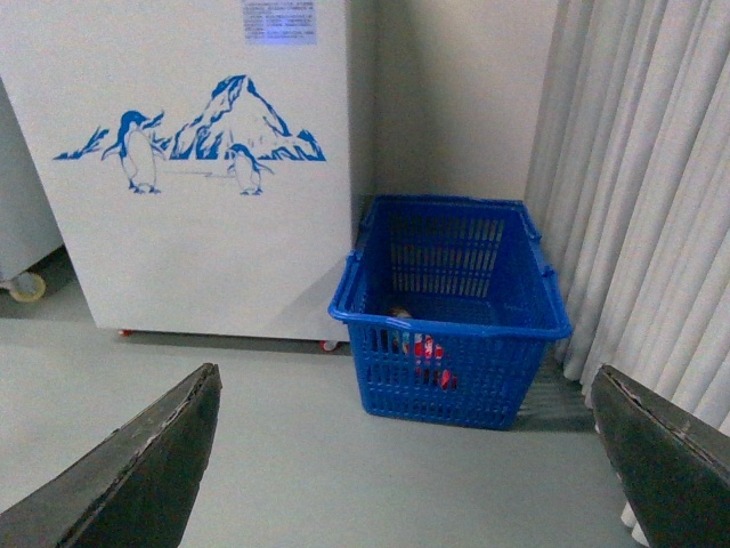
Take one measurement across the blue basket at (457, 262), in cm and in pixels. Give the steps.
True span ≈ 33.3 cm
Edges: (332, 302), (568, 319)
Apparent span = √((568 - 332)² + (319 - 302)²) = 237 px
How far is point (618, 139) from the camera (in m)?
0.647
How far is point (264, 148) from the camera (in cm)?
67.5
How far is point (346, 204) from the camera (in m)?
0.721
